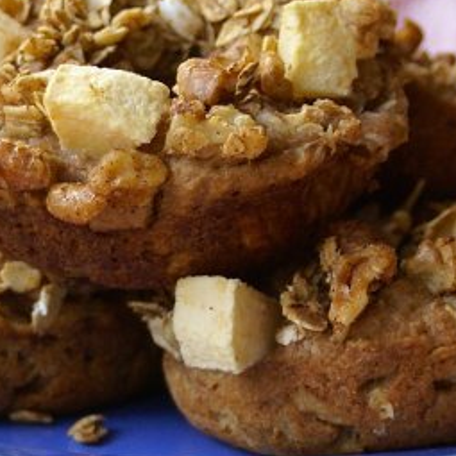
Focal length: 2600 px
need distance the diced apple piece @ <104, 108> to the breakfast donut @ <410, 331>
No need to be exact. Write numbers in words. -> Six centimetres
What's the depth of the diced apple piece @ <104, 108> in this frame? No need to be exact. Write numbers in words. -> Forty-two centimetres
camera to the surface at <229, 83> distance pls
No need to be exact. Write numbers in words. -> Forty-three centimetres
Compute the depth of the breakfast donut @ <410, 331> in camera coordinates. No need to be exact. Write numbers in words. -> Forty-three centimetres
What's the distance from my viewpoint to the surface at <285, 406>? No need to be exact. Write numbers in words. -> Forty-three centimetres
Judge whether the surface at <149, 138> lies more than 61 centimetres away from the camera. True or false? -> False
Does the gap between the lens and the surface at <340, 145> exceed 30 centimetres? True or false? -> True
